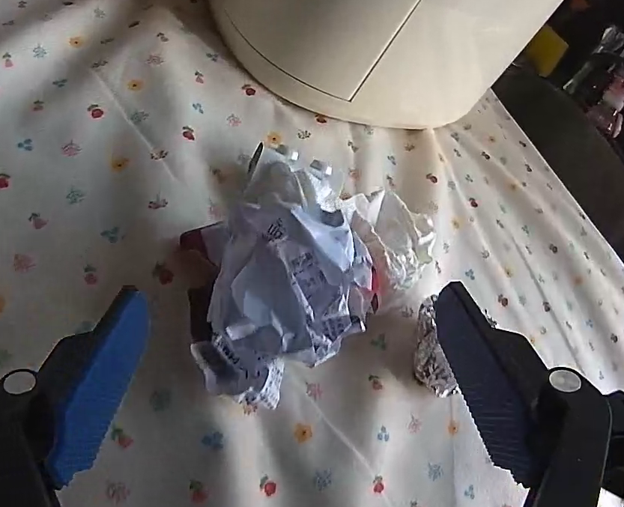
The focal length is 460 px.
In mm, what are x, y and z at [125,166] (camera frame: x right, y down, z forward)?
(-80, -35, 184)

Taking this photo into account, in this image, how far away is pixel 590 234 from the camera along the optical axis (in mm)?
342

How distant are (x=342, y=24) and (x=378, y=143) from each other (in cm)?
8.7

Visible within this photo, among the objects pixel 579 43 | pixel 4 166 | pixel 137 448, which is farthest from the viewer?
pixel 579 43

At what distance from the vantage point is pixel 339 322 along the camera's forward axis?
0.524 ft

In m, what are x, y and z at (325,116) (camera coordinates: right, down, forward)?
(0.008, -0.080, 0.262)

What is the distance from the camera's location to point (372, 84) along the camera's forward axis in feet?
0.777

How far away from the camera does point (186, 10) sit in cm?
24.4

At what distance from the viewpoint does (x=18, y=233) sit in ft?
0.494

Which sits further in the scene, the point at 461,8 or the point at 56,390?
the point at 461,8

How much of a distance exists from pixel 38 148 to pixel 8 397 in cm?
14.2

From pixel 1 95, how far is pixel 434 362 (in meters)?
0.226

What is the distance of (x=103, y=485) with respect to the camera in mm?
126

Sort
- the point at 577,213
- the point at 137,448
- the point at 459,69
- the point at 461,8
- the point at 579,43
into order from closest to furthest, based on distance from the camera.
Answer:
the point at 137,448, the point at 461,8, the point at 459,69, the point at 577,213, the point at 579,43

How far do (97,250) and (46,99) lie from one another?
8.1 cm

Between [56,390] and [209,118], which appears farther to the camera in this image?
[209,118]

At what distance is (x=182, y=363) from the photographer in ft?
0.521

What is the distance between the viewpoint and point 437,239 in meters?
0.251

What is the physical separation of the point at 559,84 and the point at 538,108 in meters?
0.051

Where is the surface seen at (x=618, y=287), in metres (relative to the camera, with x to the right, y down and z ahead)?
(0.258, 0.041, 0.328)

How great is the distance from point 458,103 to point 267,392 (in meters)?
0.232

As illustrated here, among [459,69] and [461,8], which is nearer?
[461,8]

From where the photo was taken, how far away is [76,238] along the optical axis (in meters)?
0.162
